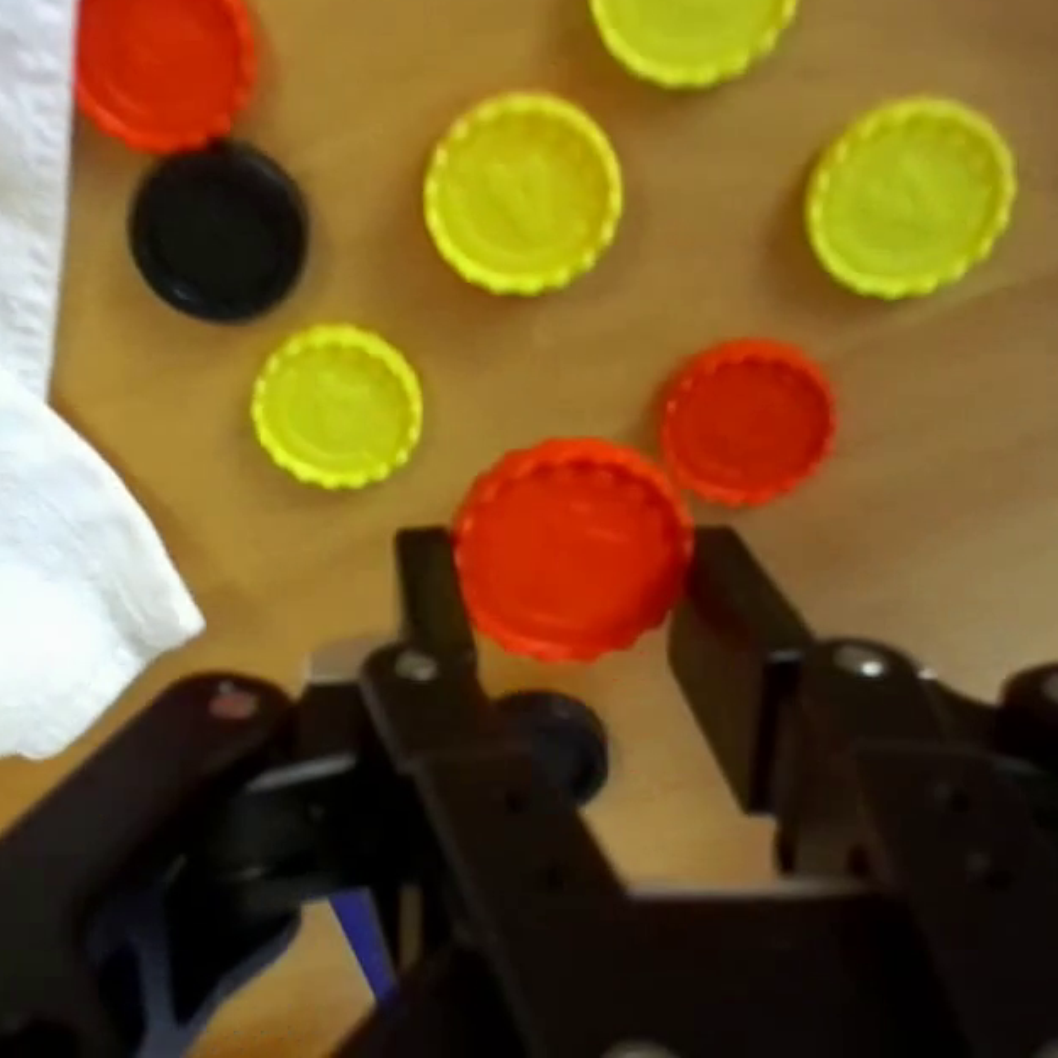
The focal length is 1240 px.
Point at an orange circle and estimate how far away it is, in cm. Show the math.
Location: (165, 22)
Endpoints: (79, 43), (253, 54)
Apparent size = sqrt((253 - 79)**2 + (54 - 43)**2) = 174 px
Real size ~ 2.9 cm
Distance from the camera = focal length * real size / apparent size = 1240 * 2.9 / 174 = 20.7 cm
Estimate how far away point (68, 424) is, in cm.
24.8
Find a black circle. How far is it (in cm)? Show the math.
Location: (217, 209)
Endpoints: (136, 260), (304, 208)
Apparent size = sqrt((304 - 136)**2 + (260 - 208)**2) = 176 px
Real size ~ 3.2 cm
Distance from the camera = focal length * real size / apparent size = 1240 * 3.2 / 176 = 22.5 cm
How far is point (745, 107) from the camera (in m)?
0.203
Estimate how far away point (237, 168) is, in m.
0.211
